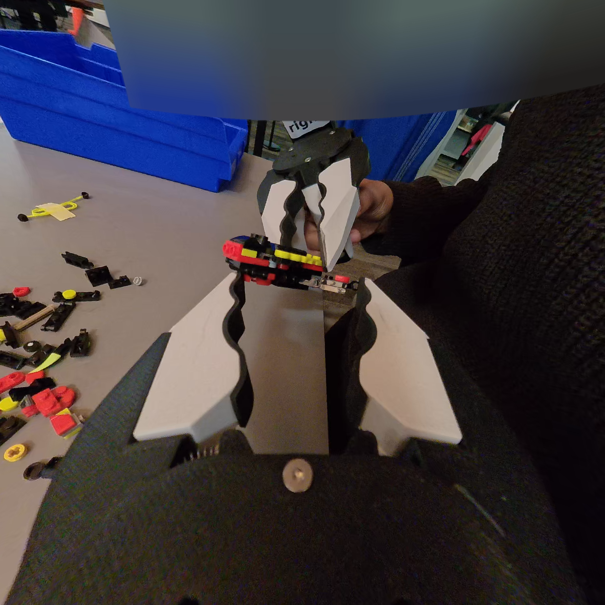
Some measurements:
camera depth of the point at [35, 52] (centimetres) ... 35
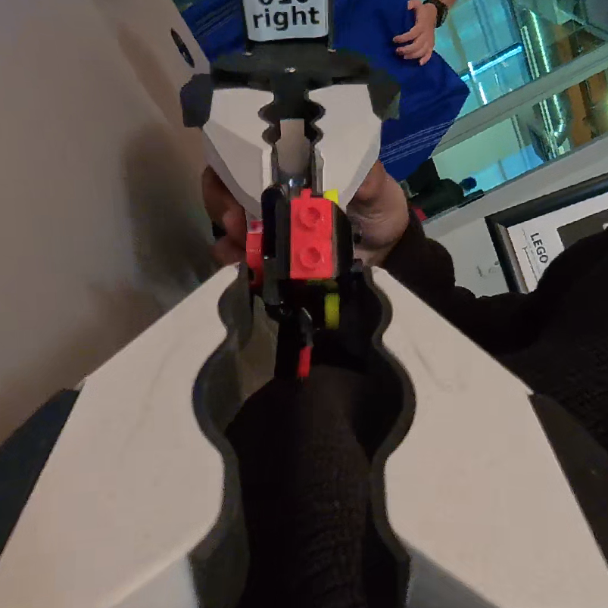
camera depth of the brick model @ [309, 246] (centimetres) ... 12
